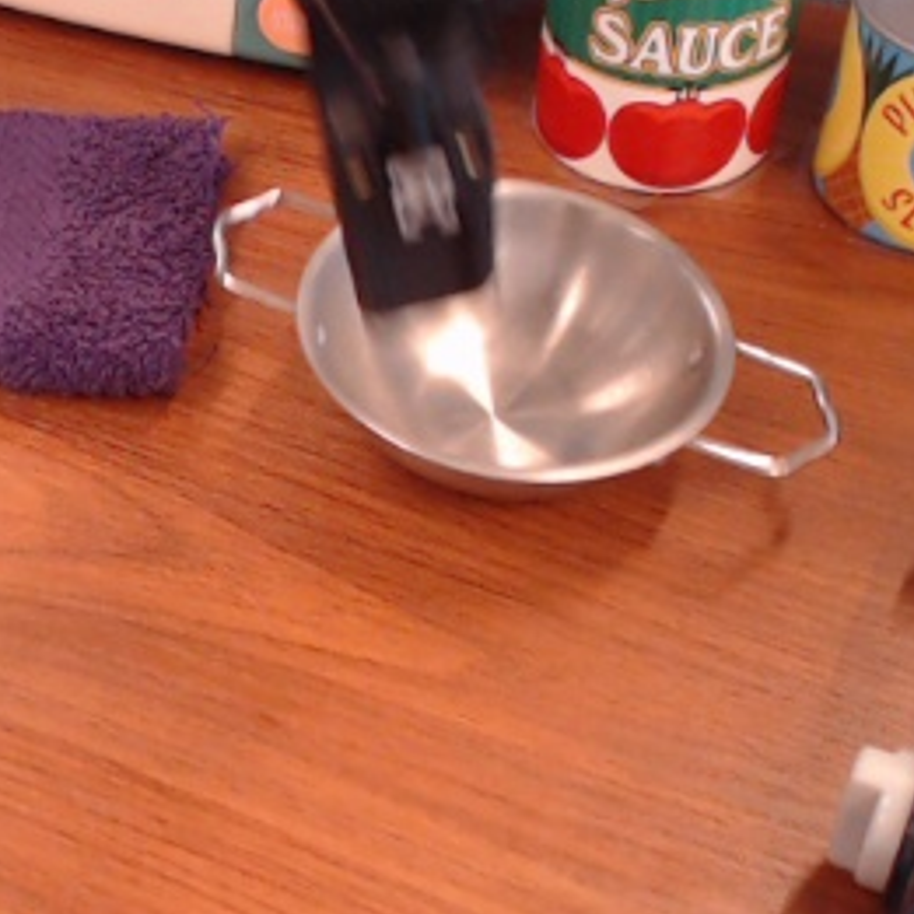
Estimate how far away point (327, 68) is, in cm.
44.3
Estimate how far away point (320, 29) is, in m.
0.437
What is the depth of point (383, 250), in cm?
40.2
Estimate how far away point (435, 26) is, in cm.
37.0
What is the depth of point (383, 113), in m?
0.375
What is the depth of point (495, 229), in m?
0.393
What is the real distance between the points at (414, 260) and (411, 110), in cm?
4.3
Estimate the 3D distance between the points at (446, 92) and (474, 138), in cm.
1.0
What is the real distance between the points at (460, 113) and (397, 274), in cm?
4.0
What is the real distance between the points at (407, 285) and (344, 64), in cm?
6.2
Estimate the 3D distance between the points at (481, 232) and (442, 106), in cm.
2.7
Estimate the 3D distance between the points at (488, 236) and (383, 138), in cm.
3.0
